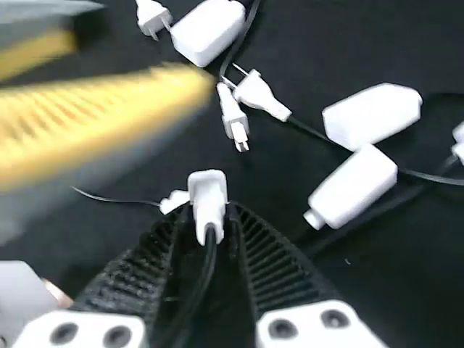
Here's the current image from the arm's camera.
If the white connector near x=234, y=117 is tapped gently on its right side as the camera sees it, so it shifts a bit, are the white plug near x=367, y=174 and the white connector closer together or further apart afterwards?
[a] closer together
[b] further apart
Answer: b
To start with the rightmost of the two items in the image, which should the arm pick up, the white plug or the white connector?
[a] the white plug
[b] the white connector
Answer: a
